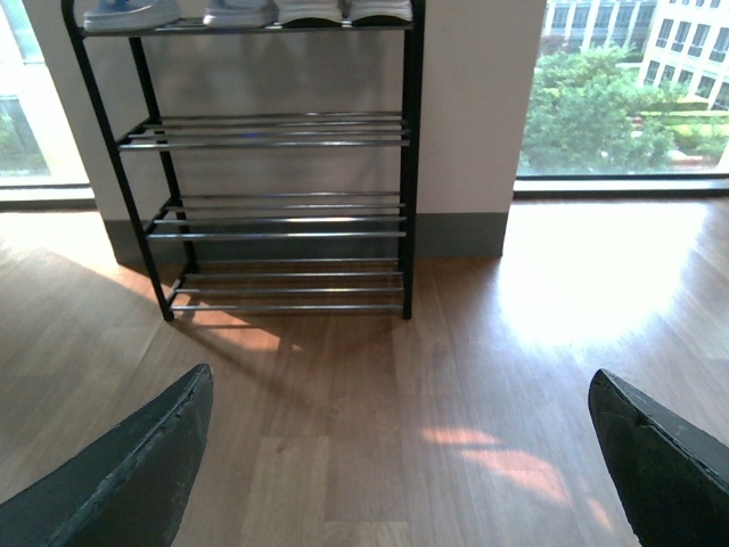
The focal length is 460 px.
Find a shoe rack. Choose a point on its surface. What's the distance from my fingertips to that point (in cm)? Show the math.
Where the fingertips would meet: pixel (400, 381), depth ~ 10.0 cm
Shoe rack: pixel (350, 284), depth ~ 104.2 cm
Ahead = object depth - fingertip depth = 104.2 - 10.0 = 94.2 cm
Right of the fingertips ~ -4.1 cm
Down from the fingertips ~ -1.0 cm
Total distance = sqrt(ahead**2 + right**2 + down**2) = sqrt(94.2**2 + (-4.1)**2 + (-1.0)**2) = 94.3 cm
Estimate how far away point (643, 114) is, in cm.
136.5
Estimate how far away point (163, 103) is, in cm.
93.7
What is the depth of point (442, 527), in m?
0.571
